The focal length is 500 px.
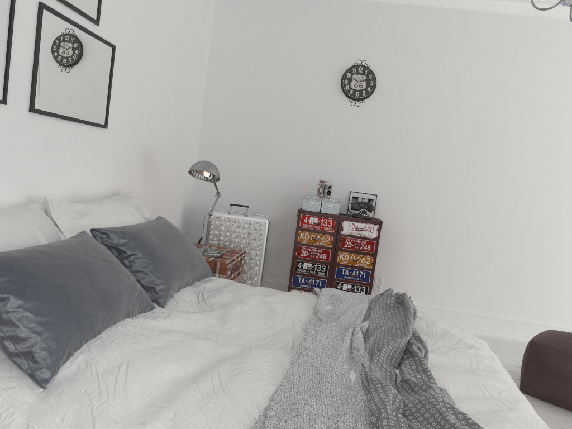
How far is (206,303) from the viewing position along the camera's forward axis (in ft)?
8.21

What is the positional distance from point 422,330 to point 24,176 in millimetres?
2096

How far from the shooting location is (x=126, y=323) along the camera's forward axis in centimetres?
186

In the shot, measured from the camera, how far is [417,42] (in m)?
4.50

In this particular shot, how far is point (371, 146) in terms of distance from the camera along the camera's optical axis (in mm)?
4609

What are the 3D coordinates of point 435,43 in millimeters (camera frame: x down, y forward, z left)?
(-1544, 4482, -1352)

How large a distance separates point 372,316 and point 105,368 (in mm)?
1406

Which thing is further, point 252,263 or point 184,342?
point 252,263

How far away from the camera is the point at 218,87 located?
4743 mm

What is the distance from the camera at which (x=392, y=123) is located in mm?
4570

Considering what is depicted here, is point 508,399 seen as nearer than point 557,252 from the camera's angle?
Yes

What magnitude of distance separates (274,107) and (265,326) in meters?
2.83

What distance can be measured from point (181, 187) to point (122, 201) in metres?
1.68

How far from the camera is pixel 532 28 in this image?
438cm

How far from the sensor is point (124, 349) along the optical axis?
1649 mm

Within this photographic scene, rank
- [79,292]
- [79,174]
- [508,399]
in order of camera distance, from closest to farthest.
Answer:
[79,292]
[508,399]
[79,174]

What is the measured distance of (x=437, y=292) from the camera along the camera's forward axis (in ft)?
15.2

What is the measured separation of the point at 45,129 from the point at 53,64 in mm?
308

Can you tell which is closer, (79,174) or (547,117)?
(79,174)

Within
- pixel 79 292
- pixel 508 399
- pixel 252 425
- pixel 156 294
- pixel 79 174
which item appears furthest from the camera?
pixel 79 174

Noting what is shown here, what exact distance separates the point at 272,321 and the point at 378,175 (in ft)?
8.50

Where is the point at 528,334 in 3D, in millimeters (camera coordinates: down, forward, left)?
(1105, 4547, -2223)

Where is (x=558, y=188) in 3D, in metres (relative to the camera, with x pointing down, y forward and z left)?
(-0.23, 4.44, -2.44)
